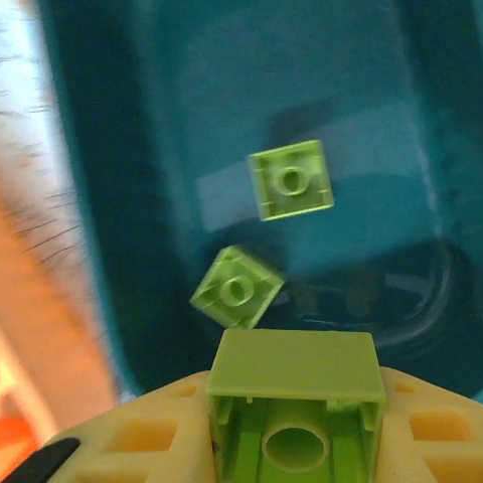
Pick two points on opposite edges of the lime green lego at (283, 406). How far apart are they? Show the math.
Actual span ≈ 3.2 cm
Endpoints: (208, 406), (384, 406)
Span in the image = 384 − 208 = 176 px
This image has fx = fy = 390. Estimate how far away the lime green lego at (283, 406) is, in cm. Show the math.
Depth = focal length × actual span ÷ span in the image = 390 × 3.2 ÷ 176 = 7.1 cm
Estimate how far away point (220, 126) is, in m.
0.21
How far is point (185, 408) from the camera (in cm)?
7.2
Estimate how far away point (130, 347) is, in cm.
16.2
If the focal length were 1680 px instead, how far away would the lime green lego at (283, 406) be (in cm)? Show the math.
Depth = focal length × actual span ÷ span in the image = 1680 × 3.2 ÷ 176 = 30.5 cm
